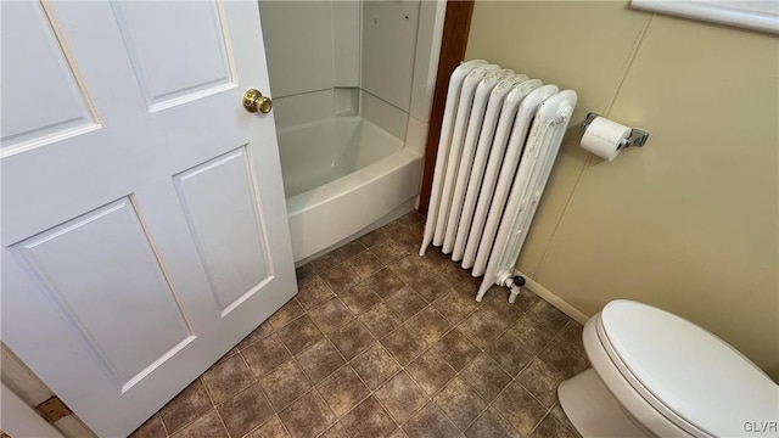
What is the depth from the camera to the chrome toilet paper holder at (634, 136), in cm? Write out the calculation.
Edges: (584, 120), (646, 143)
True span across the line of sight ≈ 19.4 cm
Span in pixels = √((646 − 584)² + (143 − 120)²) = 66 px
Focal length ≈ 370 px
Distance from the camera = focal length × true span ÷ span in pixels = 370 × 19.4 ÷ 66 = 108.8 cm
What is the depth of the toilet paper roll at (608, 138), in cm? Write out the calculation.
Edges: (584, 130), (623, 147)
True span across the line of sight ≈ 12.6 cm
Span in pixels = √((623 − 584)² + (147 − 130)²) = 43 px
Distance from the camera = focal length × true span ÷ span in pixels = 370 × 12.6 ÷ 43 = 108.4 cm
